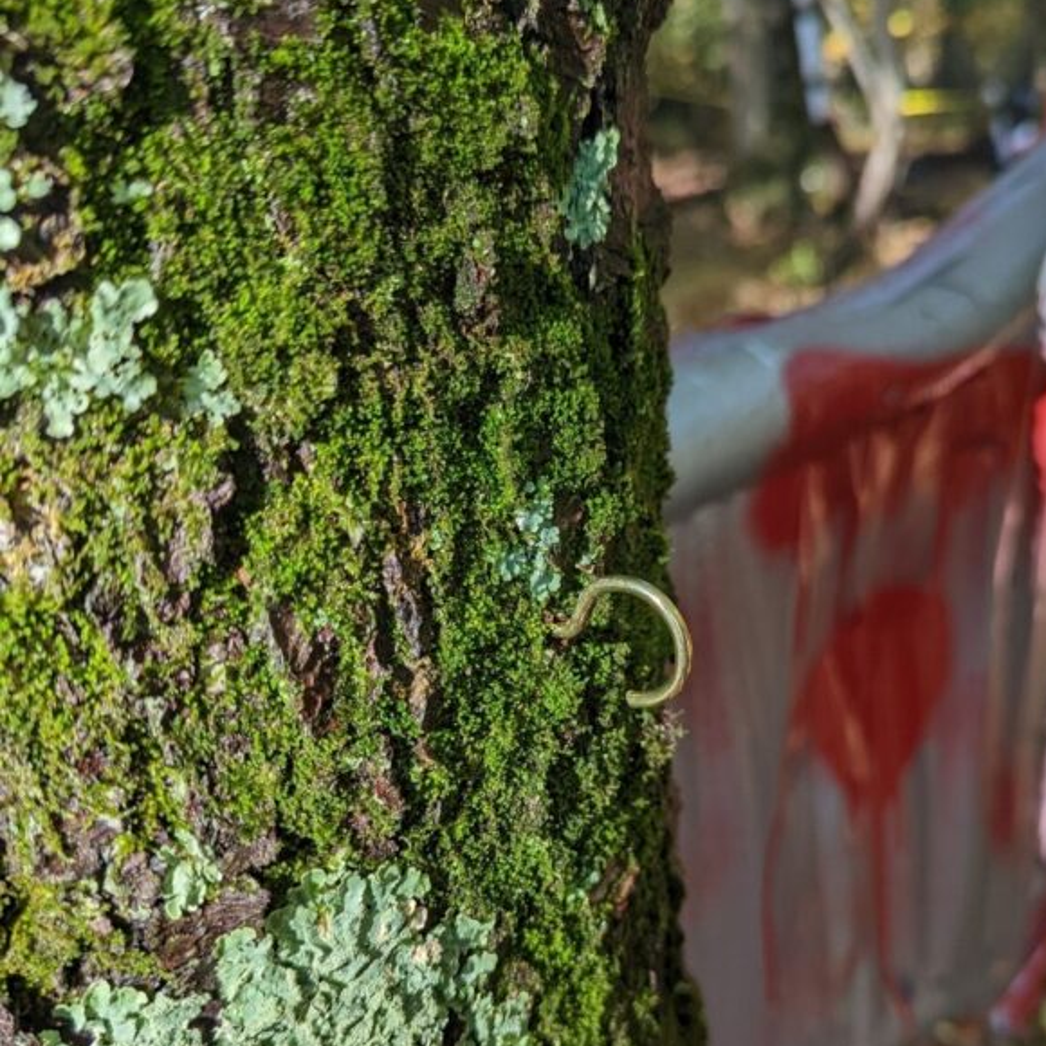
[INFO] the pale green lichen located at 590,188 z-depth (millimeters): 299
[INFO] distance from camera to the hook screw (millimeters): 320
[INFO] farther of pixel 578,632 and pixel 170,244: pixel 578,632
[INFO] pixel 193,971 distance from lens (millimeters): 290
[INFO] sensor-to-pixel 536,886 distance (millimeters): 320
